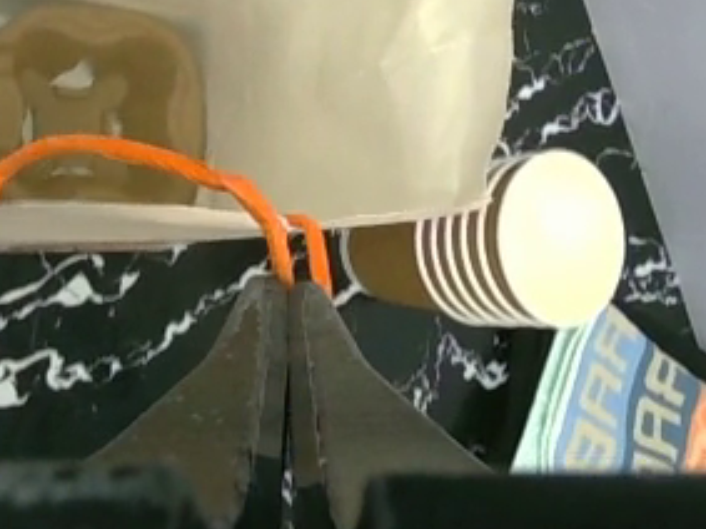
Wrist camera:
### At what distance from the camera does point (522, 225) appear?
0.481 m

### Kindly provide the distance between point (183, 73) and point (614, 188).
0.427 m

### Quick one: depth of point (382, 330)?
0.623 m

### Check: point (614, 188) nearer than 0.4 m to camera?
no

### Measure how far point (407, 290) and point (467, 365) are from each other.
0.131 m

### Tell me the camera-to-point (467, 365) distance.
0.662 m

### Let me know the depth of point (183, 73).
0.427 m

